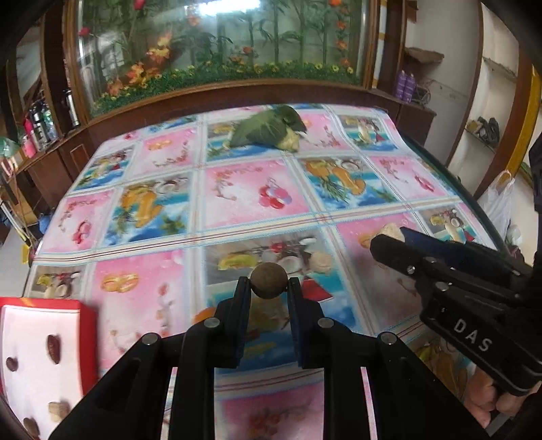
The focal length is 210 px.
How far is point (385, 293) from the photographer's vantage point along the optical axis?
17.6 cm

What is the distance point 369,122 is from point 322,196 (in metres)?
0.322

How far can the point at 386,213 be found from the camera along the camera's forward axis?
0.815ft

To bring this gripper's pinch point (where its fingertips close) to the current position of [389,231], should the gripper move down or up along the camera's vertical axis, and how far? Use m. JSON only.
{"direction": "up", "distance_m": 0.033}

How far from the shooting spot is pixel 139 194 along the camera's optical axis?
270 millimetres

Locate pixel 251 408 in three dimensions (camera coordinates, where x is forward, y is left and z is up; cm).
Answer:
(11.3, 1.3, -13.5)

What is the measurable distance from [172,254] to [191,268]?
2.9 cm

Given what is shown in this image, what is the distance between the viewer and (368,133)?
41.1cm

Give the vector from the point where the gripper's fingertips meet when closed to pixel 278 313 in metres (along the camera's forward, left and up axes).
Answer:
(0.037, -0.008, -0.037)

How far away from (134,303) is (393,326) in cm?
24.8

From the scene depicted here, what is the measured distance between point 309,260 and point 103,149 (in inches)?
21.12

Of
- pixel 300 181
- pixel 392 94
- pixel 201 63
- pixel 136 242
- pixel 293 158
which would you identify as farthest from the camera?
pixel 392 94

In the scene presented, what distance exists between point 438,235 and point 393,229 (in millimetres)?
173

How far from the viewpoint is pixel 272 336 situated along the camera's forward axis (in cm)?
15.4

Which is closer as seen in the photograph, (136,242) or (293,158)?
(136,242)

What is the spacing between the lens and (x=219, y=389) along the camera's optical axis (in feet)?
0.404

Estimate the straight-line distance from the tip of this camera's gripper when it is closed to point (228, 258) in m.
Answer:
0.082

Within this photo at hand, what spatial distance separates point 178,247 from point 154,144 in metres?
0.284

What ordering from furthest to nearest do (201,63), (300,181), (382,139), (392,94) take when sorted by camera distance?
(392,94)
(201,63)
(382,139)
(300,181)

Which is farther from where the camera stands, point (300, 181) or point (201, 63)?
point (201, 63)

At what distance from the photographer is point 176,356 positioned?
0.065 meters

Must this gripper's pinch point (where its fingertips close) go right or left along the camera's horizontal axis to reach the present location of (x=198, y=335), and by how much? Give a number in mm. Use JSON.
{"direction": "left", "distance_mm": 27}

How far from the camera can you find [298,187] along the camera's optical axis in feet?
0.906

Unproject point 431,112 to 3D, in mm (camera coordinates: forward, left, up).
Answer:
(1003, -1192, 858)

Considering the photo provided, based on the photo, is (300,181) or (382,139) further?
(382,139)

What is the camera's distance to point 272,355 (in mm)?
144

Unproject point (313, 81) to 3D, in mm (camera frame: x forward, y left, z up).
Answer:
(985, -260, 866)
